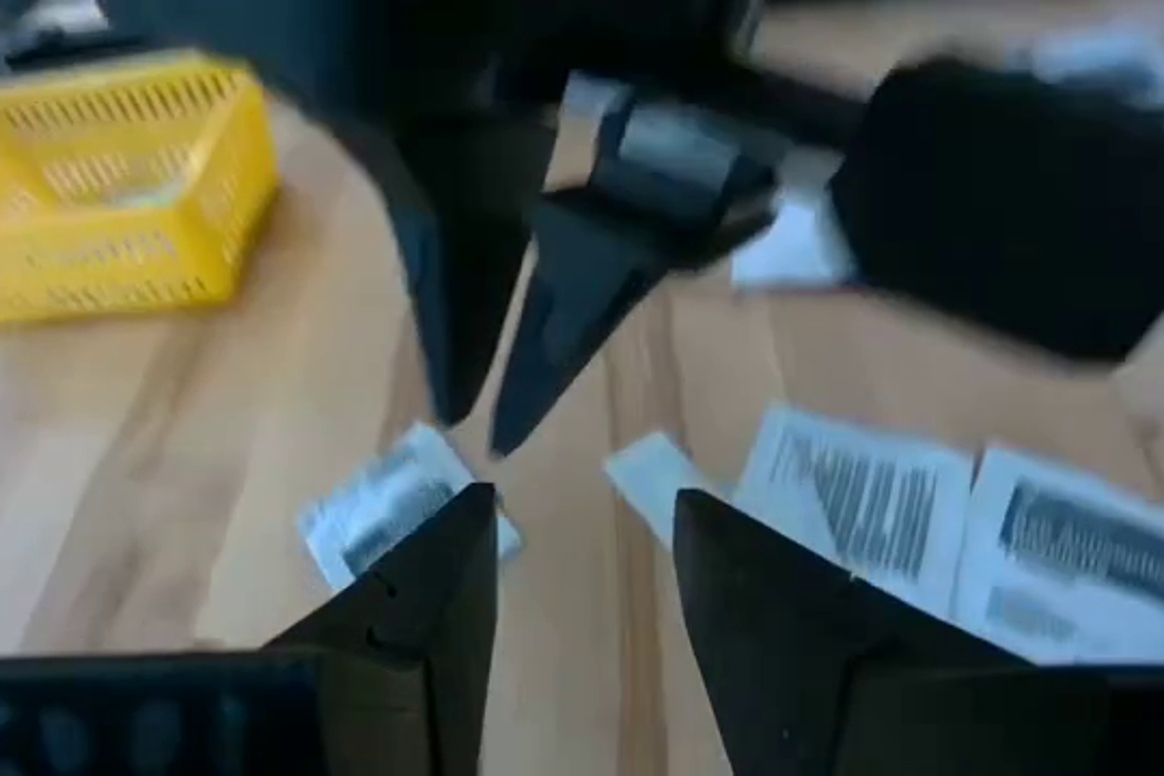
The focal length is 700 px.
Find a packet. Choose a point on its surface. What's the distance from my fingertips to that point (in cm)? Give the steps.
Where the fingertips would meet: at (592, 516), depth ≈ 11.0 cm
Packet: at (397, 501), depth ≈ 21.2 cm
Forward = object depth - fingertip depth = 21.2 - 11.0 = 10.2 cm
Right of the fingertips ≈ -5.0 cm
Down from the fingertips ≈ 1.3 cm
Distance = sqrt(forward^2 + right^2 + down^2) = sqrt(10.2^2 + (-5.0)^2 + 1.3^2) = 11.4 cm
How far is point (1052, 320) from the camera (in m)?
0.08
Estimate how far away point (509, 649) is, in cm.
18.0
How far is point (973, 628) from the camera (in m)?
0.16
